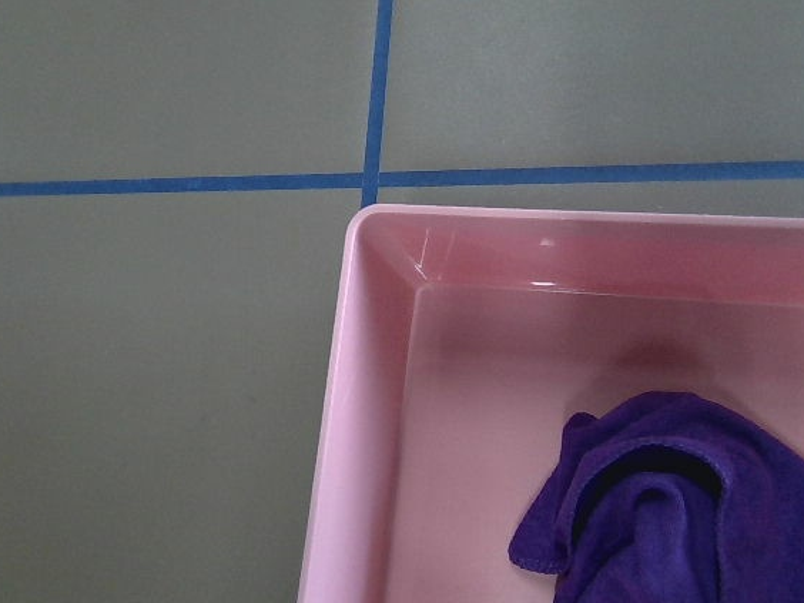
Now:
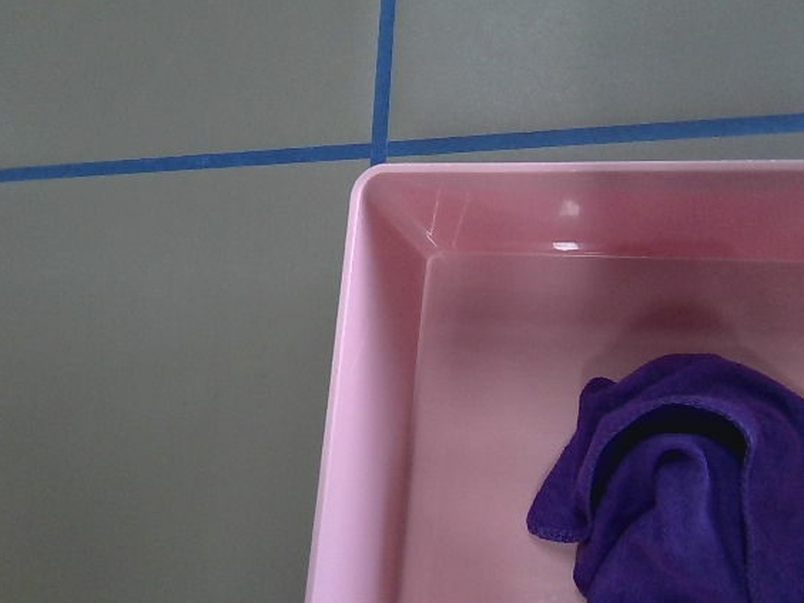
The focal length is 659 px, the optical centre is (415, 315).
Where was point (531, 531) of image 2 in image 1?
[512, 560]
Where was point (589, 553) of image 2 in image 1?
[568, 585]
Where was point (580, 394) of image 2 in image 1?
[563, 428]
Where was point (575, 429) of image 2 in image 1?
[557, 463]
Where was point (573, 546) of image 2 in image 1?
[553, 577]
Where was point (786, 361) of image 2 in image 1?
[759, 400]
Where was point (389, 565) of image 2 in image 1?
[373, 592]
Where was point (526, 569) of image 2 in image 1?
[506, 598]
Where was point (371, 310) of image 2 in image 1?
[362, 343]
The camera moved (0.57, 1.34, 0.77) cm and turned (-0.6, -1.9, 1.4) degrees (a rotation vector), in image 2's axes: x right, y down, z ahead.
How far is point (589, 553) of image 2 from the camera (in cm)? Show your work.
In image 1: (568, 585)
Lens distortion: small
Without the rotation = (568, 585) rotated by (0.6, 1.9, -1.4) degrees = (597, 575)
Shift in y = 575 - 553 = 22 px
Pixels from centre = 575 - 315 = 260 px
Depth = (focal length * move down - pixels from centre * move ahead) / shift = (659 * 1.34 - 260 * 0.77) / 22 = (883.06 - 200.2) / 22 = 682.86 / 22 = 31.0 cm
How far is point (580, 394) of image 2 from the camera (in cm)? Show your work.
In image 1: (563, 428)
Lens distortion: small
Without the rotation = (563, 428) rotated by (0.6, 1.9, -1.4) degrees = (589, 418)
Shift in y = 418 - 394 = 24 px
Pixels from centre = 418 - 315 = 103 px
Depth = (focal length * move down - pixels from centre * move ahead) / shift = (659 * 1.34 - 103 * 0.77) / 24 = (883.06 - 79.31) / 24 = 803.75 / 24 = 33.5 cm
